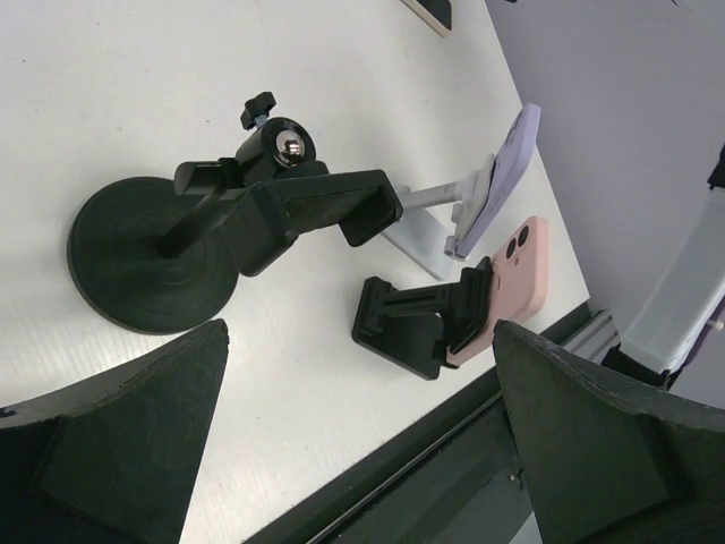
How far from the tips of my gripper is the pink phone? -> roughly 18.5 cm
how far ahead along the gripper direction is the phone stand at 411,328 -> roughly 16.5 cm
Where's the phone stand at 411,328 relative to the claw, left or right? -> right
